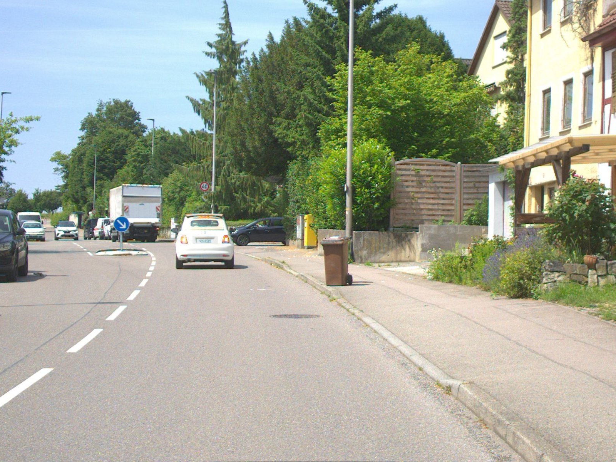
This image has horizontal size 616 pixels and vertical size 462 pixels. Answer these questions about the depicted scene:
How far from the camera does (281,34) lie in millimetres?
55088

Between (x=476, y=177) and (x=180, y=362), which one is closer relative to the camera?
(x=180, y=362)

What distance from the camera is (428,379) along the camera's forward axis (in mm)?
12159

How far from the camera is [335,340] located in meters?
15.7

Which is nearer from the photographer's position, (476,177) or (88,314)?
(88,314)

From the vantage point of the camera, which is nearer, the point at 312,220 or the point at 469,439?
the point at 469,439

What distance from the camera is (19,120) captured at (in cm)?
5510

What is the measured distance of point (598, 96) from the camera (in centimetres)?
2813

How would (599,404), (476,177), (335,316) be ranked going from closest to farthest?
(599,404), (335,316), (476,177)

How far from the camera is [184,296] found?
23.9 metres

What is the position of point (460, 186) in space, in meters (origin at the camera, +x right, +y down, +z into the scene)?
(4.28, -1.25, 37.01)

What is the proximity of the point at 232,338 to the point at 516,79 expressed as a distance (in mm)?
41914

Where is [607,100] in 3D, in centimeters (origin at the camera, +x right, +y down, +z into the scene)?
(617, -267, 2715)

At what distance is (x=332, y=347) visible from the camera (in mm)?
14977

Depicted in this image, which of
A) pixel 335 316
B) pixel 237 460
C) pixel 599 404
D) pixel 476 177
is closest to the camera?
pixel 237 460

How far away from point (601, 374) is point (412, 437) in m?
2.66

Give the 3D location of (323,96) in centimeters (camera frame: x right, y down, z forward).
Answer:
(62, -527, 5204)

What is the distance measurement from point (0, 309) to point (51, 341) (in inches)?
220

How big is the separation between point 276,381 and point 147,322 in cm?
665

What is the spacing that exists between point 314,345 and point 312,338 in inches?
31.4

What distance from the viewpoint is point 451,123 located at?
41717 mm

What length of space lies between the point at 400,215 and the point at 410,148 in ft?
17.7

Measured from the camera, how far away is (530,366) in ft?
39.8
